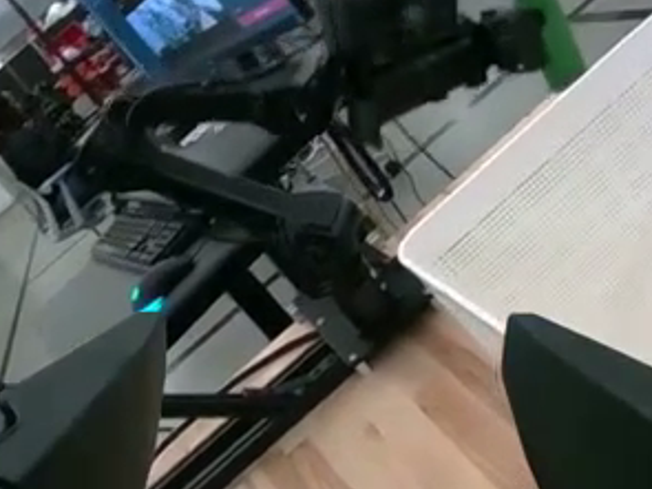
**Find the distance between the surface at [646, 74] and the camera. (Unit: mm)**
496 mm.

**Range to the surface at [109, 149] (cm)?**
73.4 cm.

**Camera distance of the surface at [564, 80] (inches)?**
24.3 in.

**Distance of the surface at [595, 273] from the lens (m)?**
0.517 m.

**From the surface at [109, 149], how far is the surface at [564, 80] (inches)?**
17.5 in.

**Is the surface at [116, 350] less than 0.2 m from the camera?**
Yes.

